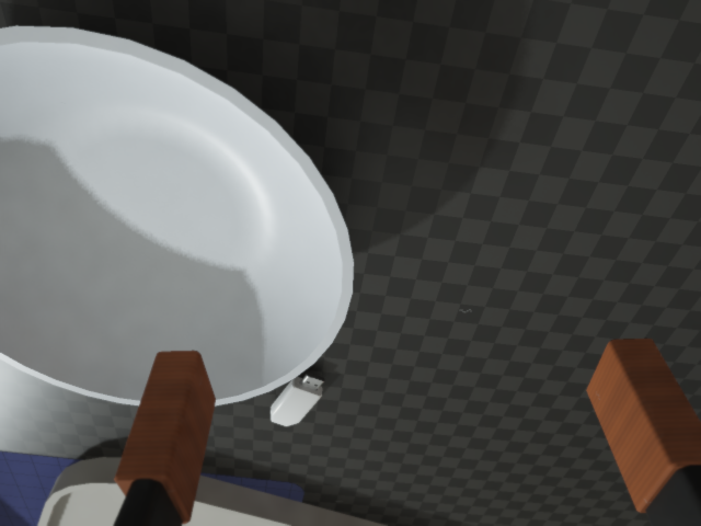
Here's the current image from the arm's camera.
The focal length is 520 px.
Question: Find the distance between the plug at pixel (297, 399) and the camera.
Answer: approximately 216 mm

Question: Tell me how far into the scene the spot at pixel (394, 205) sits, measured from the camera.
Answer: approximately 163 mm

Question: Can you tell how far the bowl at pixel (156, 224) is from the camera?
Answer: approximately 164 mm

